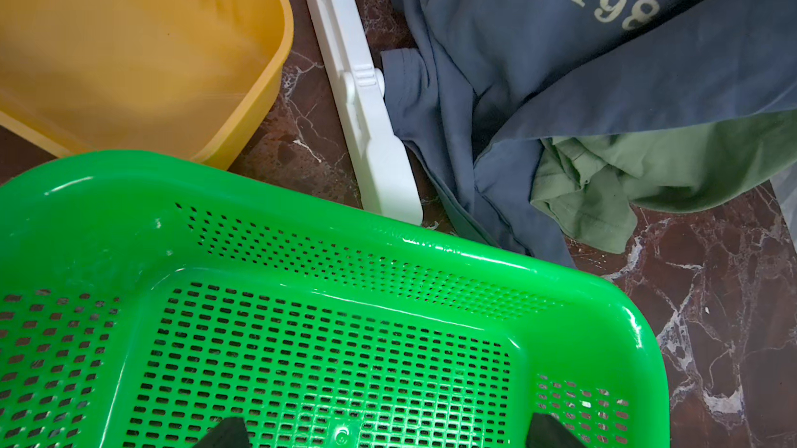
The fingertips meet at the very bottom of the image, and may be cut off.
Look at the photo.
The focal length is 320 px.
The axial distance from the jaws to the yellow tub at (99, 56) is 203 mm.
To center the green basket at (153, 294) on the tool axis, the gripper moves 156 mm left and 35 mm down.
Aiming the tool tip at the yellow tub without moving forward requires 207 mm left and 100 mm up.
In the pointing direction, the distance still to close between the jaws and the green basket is 119 mm.
